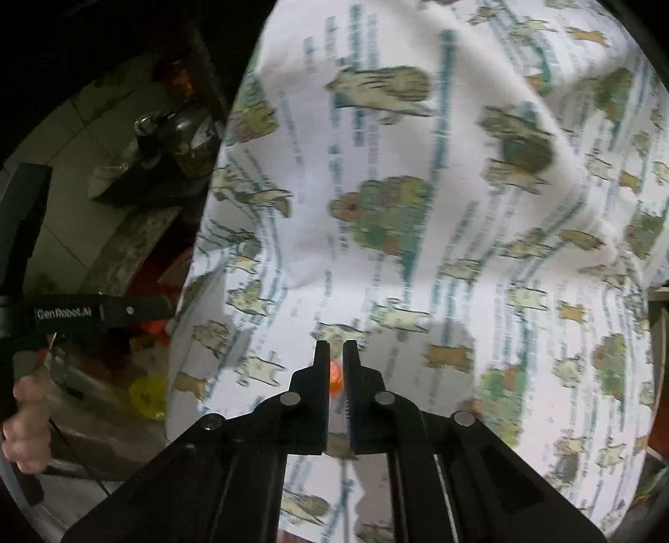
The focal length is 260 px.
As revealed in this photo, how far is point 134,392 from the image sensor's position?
12.32 inches

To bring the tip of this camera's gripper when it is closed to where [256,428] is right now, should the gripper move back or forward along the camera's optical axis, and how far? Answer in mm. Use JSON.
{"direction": "back", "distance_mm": 62}

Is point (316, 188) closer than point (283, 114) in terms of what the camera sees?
No

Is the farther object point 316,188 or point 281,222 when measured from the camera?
point 281,222

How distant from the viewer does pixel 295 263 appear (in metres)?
0.243

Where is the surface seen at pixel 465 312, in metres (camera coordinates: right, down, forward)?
(0.122, 0.029, 0.216)

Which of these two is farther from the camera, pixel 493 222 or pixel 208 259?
pixel 208 259

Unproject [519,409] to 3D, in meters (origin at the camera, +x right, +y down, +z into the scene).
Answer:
(0.156, 0.108, 0.154)

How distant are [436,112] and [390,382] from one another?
19.5 cm

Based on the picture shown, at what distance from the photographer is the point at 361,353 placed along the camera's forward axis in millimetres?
219

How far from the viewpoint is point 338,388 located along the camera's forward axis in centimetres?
19.3

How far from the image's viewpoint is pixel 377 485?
15.0 cm

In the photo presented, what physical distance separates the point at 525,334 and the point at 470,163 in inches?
6.68

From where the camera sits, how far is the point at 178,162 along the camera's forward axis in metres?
0.335

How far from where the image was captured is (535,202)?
0.405 ft

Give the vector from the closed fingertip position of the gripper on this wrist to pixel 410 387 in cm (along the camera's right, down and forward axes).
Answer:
(6.1, 5.1, 6.2)

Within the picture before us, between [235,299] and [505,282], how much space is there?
0.907ft

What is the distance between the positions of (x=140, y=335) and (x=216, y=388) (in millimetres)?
353

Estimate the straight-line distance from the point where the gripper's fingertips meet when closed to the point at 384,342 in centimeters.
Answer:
10.2

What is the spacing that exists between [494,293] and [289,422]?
8.78 inches

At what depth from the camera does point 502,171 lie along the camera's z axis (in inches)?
4.59

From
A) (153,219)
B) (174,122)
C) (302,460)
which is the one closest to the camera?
(302,460)

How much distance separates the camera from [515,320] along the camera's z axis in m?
0.198

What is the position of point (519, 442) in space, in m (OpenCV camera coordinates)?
(0.152, 0.133, 0.137)

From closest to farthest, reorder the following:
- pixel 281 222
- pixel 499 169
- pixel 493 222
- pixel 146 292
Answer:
pixel 499 169 < pixel 493 222 < pixel 281 222 < pixel 146 292

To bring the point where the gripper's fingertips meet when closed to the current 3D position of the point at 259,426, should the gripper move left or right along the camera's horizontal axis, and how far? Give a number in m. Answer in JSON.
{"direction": "left", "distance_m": 0.025}

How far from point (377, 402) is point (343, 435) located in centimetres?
13.5
